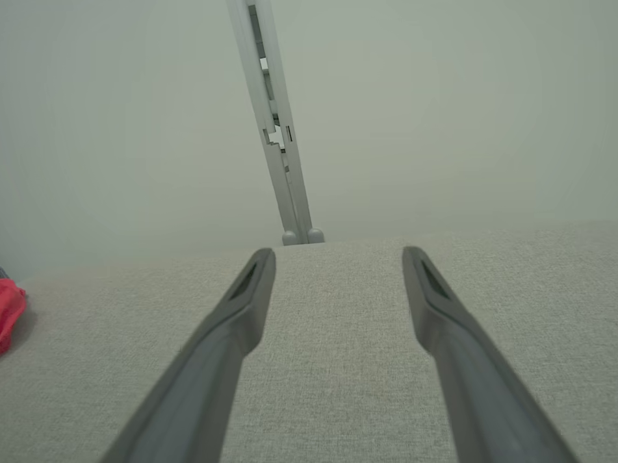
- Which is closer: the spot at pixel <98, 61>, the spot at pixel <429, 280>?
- The spot at pixel <429, 280>
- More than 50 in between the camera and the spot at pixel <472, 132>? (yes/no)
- No
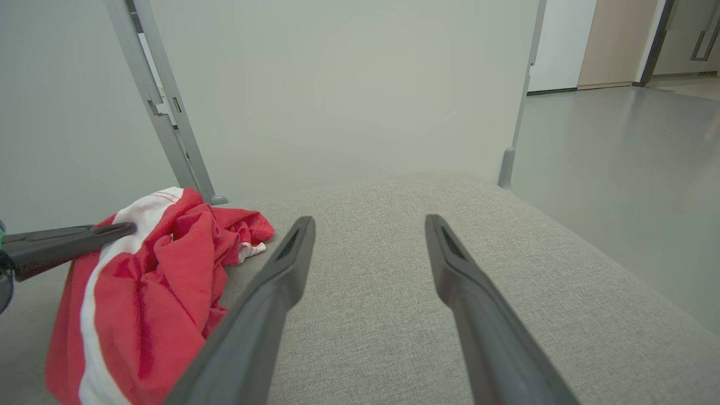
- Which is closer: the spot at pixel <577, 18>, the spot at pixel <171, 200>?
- The spot at pixel <171, 200>
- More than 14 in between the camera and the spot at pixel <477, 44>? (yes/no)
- Yes
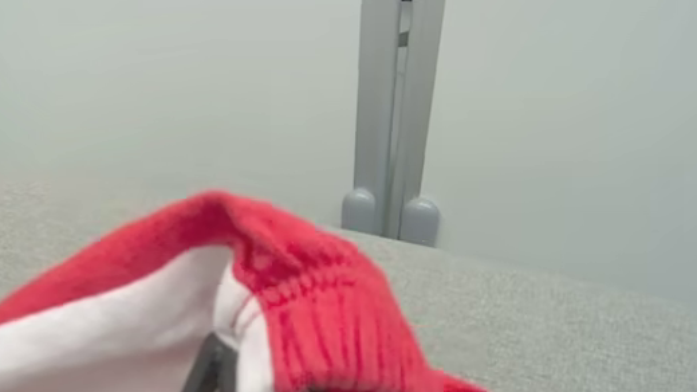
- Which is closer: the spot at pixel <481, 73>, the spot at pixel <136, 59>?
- The spot at pixel <481, 73>
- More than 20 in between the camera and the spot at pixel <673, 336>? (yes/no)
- No
